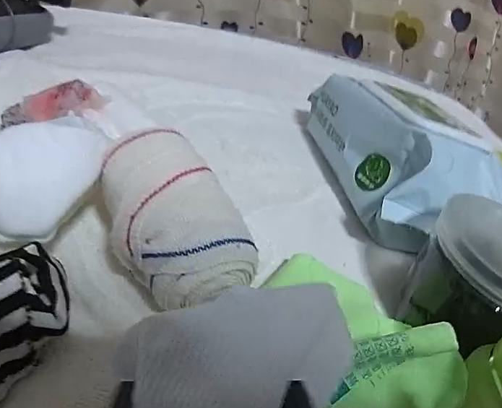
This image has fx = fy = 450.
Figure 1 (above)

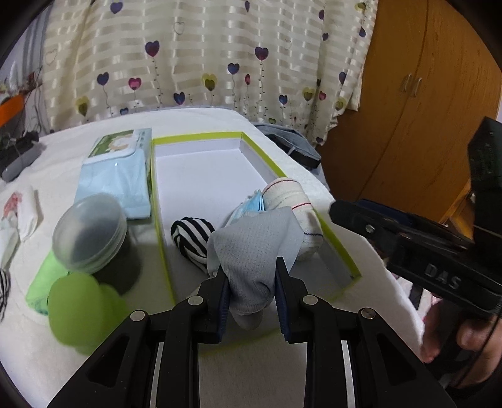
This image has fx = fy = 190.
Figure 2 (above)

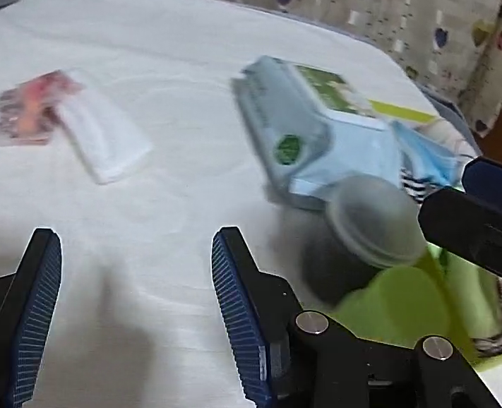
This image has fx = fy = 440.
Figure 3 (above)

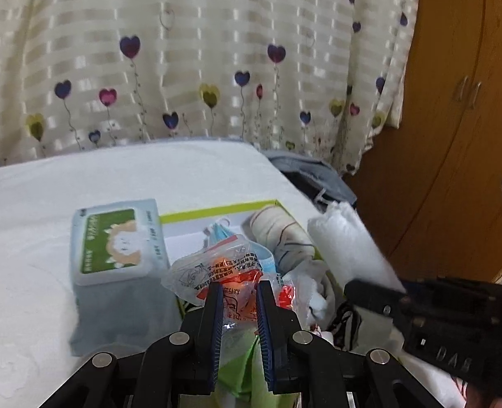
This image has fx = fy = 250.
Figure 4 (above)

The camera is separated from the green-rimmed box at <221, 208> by twenty-nine centimetres.
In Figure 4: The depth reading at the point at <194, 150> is forty-seven centimetres.
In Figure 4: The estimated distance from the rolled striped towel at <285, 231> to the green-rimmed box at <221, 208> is eight centimetres.
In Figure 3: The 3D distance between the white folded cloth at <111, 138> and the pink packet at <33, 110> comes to six centimetres.
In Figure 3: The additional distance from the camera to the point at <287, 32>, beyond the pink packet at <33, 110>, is thirty-two centimetres.
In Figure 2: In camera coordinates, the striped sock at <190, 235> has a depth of fifteen centimetres.
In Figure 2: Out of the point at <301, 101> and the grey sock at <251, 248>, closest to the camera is the grey sock at <251, 248>.
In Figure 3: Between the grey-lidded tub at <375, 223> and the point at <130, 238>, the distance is fifteen centimetres.
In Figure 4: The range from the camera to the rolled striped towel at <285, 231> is twenty-five centimetres.
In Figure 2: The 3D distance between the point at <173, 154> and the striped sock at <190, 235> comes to eighteen centimetres.
